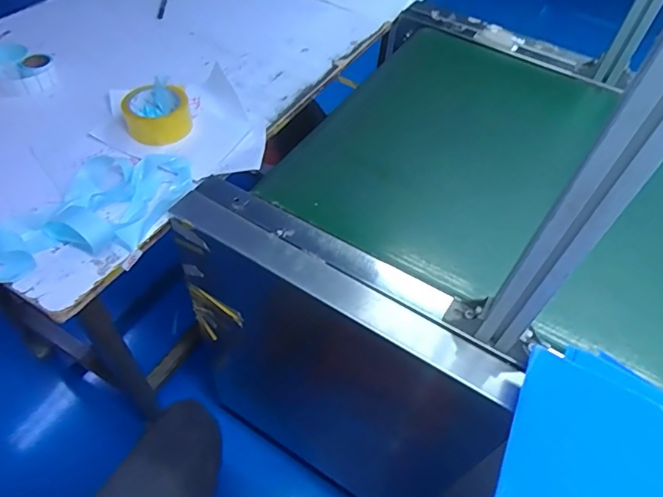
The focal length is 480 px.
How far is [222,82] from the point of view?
0.821 metres

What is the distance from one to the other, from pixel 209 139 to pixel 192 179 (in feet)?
0.342

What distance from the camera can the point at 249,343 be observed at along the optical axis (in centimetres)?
119.5

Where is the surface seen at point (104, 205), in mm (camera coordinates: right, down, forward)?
(-314, -60, 654)

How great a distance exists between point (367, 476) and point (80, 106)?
100.7 centimetres

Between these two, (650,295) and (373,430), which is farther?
(373,430)

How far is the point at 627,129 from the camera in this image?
1.023ft

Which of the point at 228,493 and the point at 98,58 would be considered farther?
the point at 228,493

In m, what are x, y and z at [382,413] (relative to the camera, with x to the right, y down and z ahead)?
(0.125, 0.400, 1.172)

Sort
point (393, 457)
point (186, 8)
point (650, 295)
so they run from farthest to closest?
point (393, 457) → point (186, 8) → point (650, 295)

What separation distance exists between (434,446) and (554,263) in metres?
0.819

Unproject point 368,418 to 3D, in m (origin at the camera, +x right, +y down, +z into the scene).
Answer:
(0.090, 0.415, 1.178)

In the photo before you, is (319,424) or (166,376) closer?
(166,376)

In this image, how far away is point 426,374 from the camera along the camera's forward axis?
1.147 m

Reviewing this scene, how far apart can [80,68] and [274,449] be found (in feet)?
3.168

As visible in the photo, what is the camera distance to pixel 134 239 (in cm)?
61.7

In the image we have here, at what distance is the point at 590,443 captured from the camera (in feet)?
1.498

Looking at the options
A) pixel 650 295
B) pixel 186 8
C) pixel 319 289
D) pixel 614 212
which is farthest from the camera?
pixel 186 8

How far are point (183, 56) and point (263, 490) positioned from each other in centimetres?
102.8

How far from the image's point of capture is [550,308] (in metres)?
0.796

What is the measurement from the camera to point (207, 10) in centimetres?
100.9

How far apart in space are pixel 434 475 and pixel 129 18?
120.2 cm

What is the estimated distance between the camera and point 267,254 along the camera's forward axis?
1.990 ft
